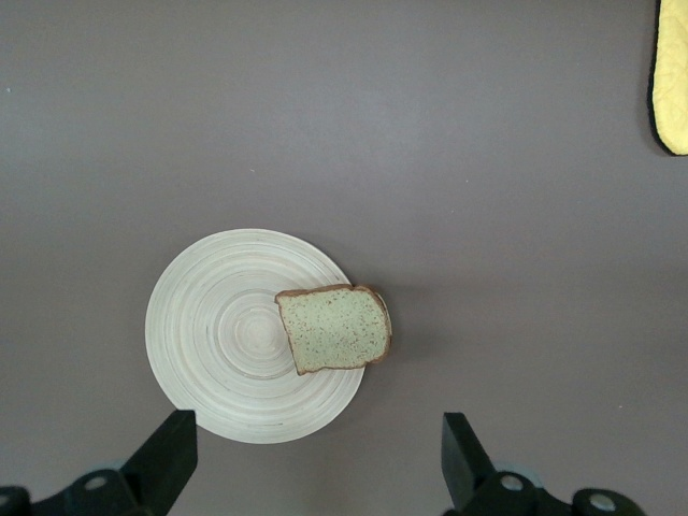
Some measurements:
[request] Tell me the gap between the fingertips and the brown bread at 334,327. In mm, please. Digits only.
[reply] 369
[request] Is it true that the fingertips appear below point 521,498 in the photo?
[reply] no
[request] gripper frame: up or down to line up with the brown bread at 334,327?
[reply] down
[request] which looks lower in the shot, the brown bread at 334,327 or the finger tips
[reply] the finger tips
